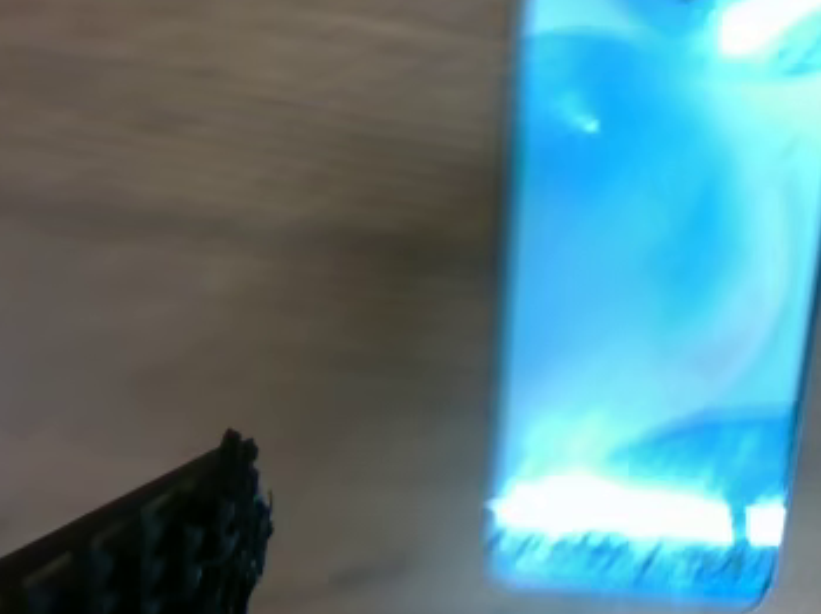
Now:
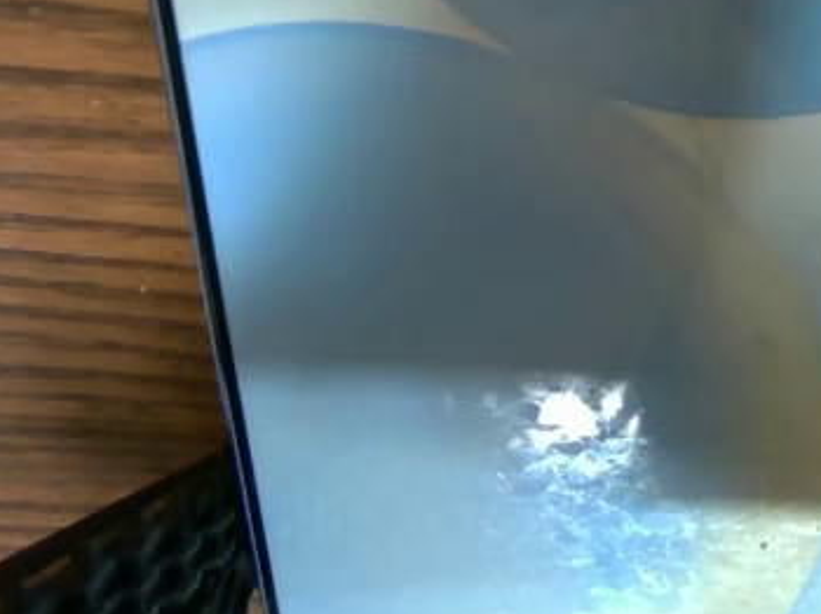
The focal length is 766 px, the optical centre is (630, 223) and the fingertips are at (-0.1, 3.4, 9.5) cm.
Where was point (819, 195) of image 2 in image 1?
[778, 126]
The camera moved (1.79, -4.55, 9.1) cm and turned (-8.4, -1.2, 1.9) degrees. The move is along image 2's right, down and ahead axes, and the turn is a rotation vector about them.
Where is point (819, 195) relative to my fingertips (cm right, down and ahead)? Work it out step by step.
Same point in image 1: (778, 126)
Lens distortion: small
Corrected for the turn = (778, 126) rotated by (8.4, 1.2, -1.9) degrees = (794, 3)
Parallax in y = 3 - 195 = -192 px
Pixels from centre = 3 - 223 = -220 px
Depth = (focal length * move down - pixels from centre * move ahead) / parallax = (766 * (-4.55) - (-220) * 9.1) / (-192) = (-3485.3 - (-2002)) / (-192) = -1483.3 / (-192) = 7.7 cm
Right of the camera = (x - centre x) * depth / focal length = (819 - 630) * 7.7 / 766 = 1.9 cm
Down from the camera = (y - centre y) * depth / focal length = (195 - 223) * 7.7 / 766 = -0.3 cm
Offset = (right, down, depth) - fingertips = (1.9, -0.3, 7.7) - (-0.1, 3.4, 9.5) = (2.0, -3.7, -1.8) cm
Is that point where the fingertips would close? no
